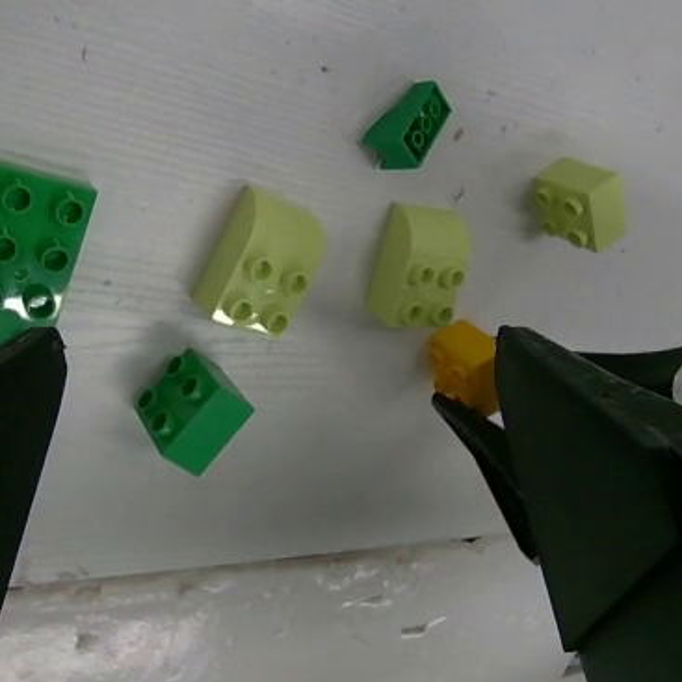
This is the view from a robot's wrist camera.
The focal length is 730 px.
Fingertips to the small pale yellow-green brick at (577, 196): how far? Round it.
About 0.21 m.

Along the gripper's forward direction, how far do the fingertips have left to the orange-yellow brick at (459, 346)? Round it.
About 0.09 m.

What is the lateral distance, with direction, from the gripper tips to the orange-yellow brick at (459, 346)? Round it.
0.08 m right.

